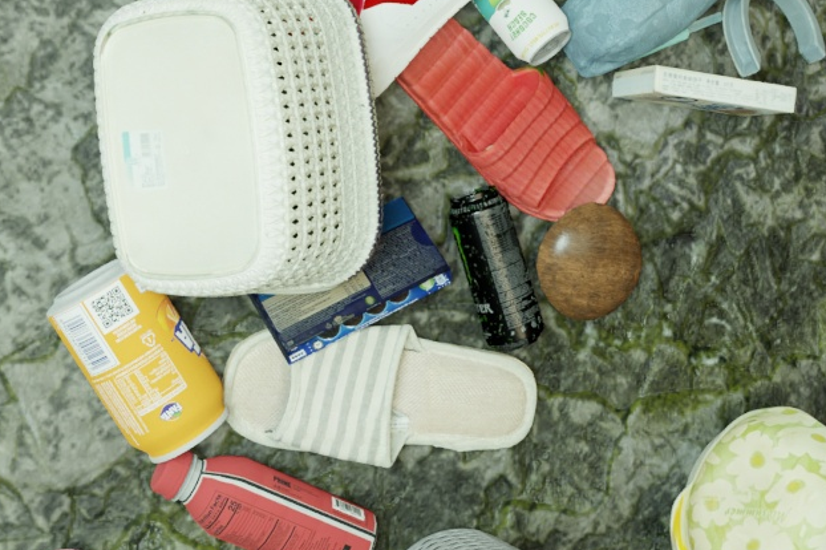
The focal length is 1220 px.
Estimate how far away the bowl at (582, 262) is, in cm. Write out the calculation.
Edges: (589, 203), (589, 320)
Real size across the view ~ 10.3 cm
Size in pixels = 320 - 203 = 117 px
Depth = focal length * real size / size in pixels = 1220 * 10.3 / 117 = 107.4 cm
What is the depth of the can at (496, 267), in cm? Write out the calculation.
Edges: (472, 191), (518, 348)
Real size across the view ~ 14.0 cm
Size in pixels = sqrt((518 - 472)**2 + (348 - 191)**2) = 164 px
Depth = focal length * real size / size in pixels = 1220 * 14.0 / 164 = 104.1 cm
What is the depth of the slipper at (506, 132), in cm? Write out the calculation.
Edges: (443, 25), (604, 202)
Real size across the view ~ 20.7 cm
Size in pixels = sqrt((604 - 443)**2 + (202 - 25)**2) = 239 px
Depth = focal length * real size / size in pixels = 1220 * 20.7 / 239 = 105.7 cm
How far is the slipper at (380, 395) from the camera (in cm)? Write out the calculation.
Edges: (224, 395), (538, 395)
Real size across the view ~ 25.9 cm
Size in pixels = 538 - 224 = 314 px
Depth = focal length * real size / size in pixels = 1220 * 25.9 / 314 = 100.6 cm
